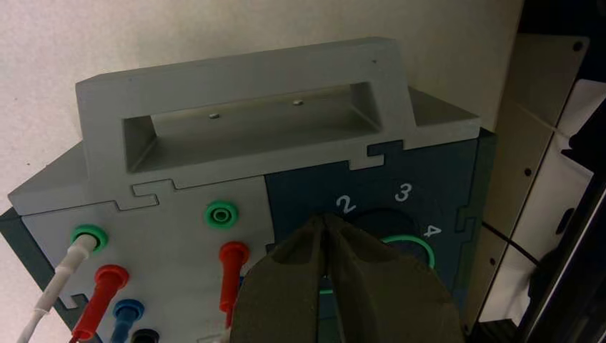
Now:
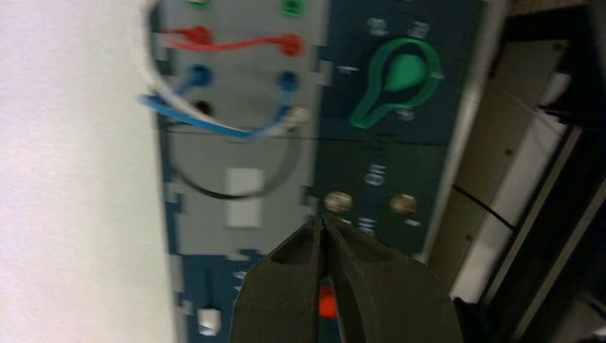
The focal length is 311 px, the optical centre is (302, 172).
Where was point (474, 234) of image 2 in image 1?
[498, 259]
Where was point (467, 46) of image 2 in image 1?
[469, 190]
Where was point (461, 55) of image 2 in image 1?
[462, 201]
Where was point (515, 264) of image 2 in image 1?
[551, 316]
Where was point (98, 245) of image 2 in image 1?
out of view
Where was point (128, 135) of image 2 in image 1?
hidden
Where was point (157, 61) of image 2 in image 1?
[69, 311]
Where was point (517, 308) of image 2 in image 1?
out of view
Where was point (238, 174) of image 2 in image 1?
out of view
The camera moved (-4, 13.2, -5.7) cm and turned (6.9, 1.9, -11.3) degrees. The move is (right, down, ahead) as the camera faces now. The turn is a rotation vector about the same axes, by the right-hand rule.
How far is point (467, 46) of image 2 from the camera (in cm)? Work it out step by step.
In image 1: (469, 190)
Lens distortion: small
Corrected for the turn = (469, 190) rotated by (-6.9, -1.9, 11.3) degrees = (449, 259)
Parallax in y = 259 - 46 = 213 px
Pixels from centre = 259 - 172 = 87 px
Depth = (focal length * move down - pixels from centre * move ahead) / parallax = (311 * 13.2 - 87 * (-5.7)) / 213 = (4105.2 - (-495.9)) / 213 = 4601.1 / 213 = 21.6 cm
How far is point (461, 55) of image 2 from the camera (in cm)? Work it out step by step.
In image 1: (462, 201)
Lens distortion: small
Corrected for the turn = (462, 201) rotated by (-6.9, -1.9, 11.3) degrees = (440, 269)
Parallax in y = 269 - 55 = 214 px
Pixels from centre = 269 - 172 = 97 px
Depth = (focal length * move down - pixels from centre * move ahead) / parallax = (311 * 13.2 - 97 * (-5.7)) / 214 = (4105.2 - (-552.9)) / 214 = 4658.1 / 214 = 21.8 cm
